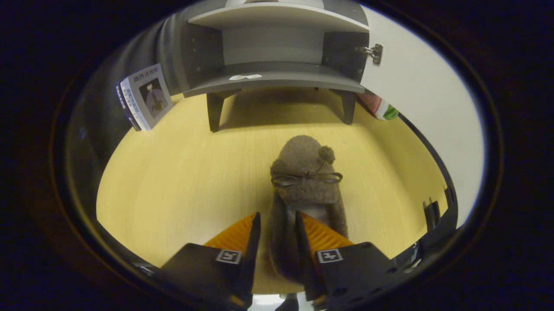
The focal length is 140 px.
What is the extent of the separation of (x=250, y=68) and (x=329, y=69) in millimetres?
220

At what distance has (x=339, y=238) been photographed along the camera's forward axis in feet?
0.29

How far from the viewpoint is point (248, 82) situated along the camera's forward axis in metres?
0.19

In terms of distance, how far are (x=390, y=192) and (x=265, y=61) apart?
21.36 inches

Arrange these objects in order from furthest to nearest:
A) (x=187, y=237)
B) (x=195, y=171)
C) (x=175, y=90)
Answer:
(x=175, y=90) → (x=195, y=171) → (x=187, y=237)

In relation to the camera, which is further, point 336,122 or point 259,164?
point 336,122

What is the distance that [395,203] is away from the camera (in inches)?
7.89

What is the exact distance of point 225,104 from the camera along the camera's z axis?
364 mm

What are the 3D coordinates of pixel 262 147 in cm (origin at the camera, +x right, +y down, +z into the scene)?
(-3.5, -3.0, 26.9)

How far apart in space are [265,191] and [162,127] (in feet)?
1.29

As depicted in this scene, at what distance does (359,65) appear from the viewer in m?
0.21

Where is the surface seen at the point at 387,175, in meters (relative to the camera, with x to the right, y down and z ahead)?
(0.226, 0.035, 0.239)

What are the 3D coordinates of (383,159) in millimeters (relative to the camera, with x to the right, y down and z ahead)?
(234, -4, 264)

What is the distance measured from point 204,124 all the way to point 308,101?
0.989 feet

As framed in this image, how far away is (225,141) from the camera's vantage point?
27.6 cm

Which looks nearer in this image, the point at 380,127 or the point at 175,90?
the point at 380,127

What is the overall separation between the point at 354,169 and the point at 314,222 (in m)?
0.17

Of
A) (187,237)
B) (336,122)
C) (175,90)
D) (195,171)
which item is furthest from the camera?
(175,90)

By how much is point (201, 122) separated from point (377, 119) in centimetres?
51.9

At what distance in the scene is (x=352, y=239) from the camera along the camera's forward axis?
0.17 meters

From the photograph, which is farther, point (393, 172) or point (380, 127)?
point (380, 127)

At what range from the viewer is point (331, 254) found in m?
0.06

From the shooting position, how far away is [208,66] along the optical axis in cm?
22.4
